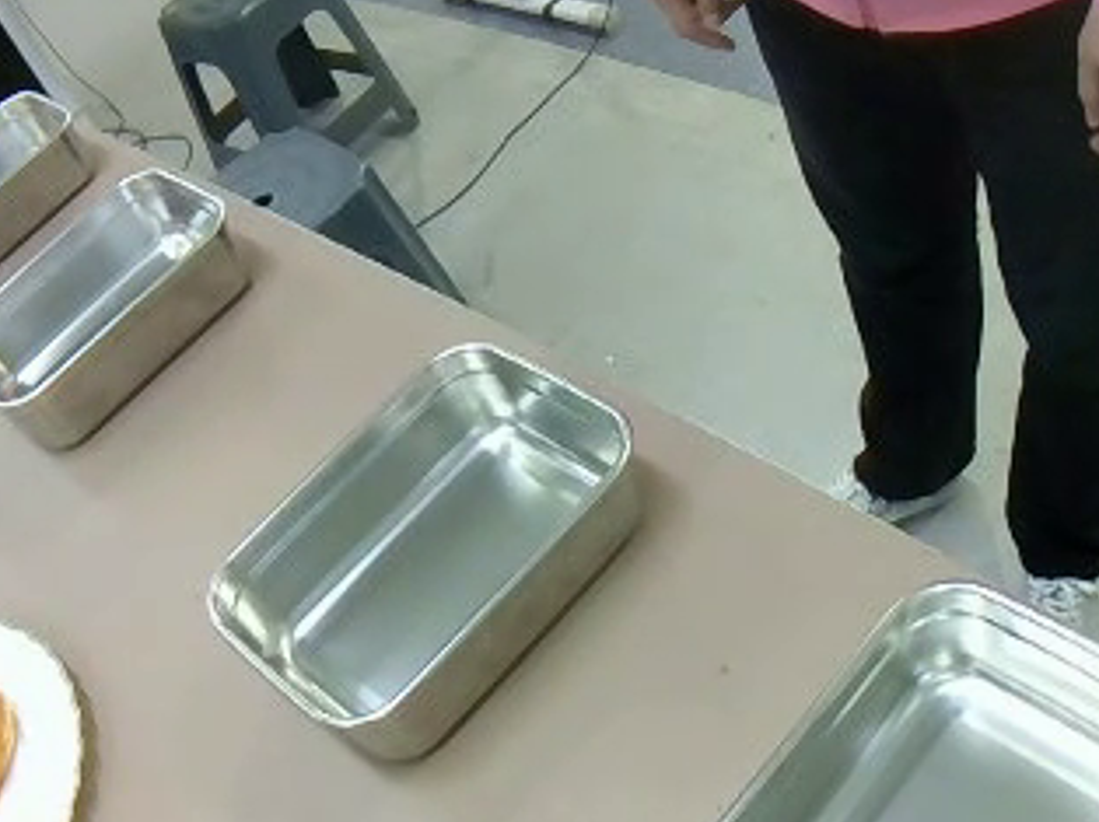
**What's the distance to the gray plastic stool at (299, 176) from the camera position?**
1629 mm

